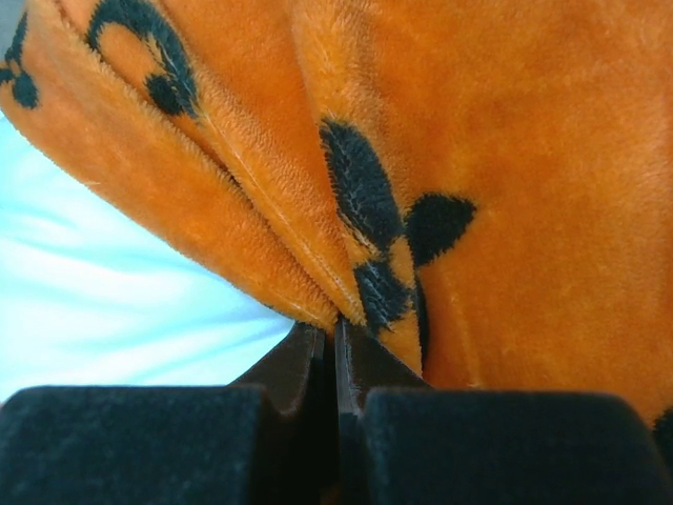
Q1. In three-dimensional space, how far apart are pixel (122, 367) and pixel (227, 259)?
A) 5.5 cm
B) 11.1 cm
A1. A)

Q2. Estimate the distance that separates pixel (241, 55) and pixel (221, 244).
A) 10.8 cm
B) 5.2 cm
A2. B)

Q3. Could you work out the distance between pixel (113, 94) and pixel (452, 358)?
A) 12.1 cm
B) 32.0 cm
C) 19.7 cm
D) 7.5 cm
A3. A)

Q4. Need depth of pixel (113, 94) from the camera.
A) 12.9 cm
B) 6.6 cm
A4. A)

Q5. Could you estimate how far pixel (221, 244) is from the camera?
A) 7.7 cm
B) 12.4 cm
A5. B)

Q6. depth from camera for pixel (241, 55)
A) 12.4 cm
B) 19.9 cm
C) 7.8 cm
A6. A)

